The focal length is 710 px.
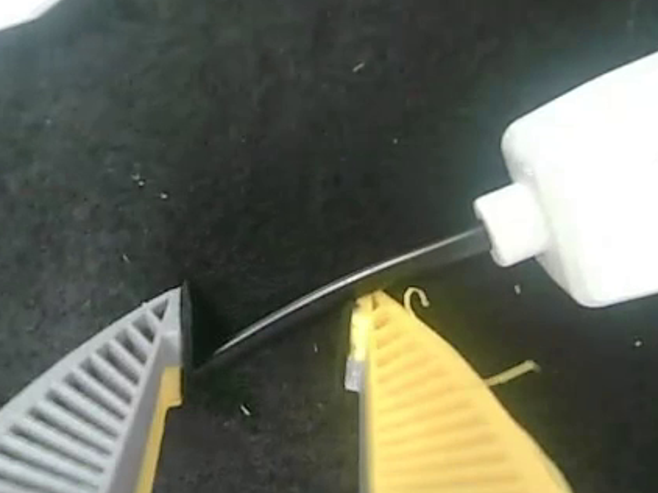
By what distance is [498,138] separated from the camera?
11.2 cm

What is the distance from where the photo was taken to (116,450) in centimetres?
8.7

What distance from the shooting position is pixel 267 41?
10.3cm

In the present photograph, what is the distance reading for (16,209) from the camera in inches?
4.18

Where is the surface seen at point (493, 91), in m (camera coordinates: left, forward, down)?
(-0.025, 0.110, -0.024)

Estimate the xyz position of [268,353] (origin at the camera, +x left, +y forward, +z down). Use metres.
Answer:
(0.010, 0.121, 0.018)

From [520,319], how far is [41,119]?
8.4 cm

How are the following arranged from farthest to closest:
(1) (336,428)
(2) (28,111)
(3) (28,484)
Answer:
1. (1) (336,428)
2. (2) (28,111)
3. (3) (28,484)

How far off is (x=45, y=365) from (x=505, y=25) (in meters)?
0.091

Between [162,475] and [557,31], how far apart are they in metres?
0.098

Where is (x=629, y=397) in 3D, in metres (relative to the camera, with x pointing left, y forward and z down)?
(-0.052, 0.132, 0.026)

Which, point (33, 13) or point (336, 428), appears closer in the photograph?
point (33, 13)

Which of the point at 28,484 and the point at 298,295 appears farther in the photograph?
the point at 298,295

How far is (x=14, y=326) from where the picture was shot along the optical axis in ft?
0.370

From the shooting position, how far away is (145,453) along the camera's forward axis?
0.323 ft

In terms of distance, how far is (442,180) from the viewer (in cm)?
11.4

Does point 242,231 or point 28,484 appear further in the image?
point 242,231

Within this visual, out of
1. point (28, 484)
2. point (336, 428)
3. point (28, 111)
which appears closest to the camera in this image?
point (28, 484)

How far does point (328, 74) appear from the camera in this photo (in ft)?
0.346

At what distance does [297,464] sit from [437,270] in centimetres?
4.3

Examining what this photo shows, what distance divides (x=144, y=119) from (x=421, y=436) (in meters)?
0.060

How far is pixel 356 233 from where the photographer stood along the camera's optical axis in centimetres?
11.5
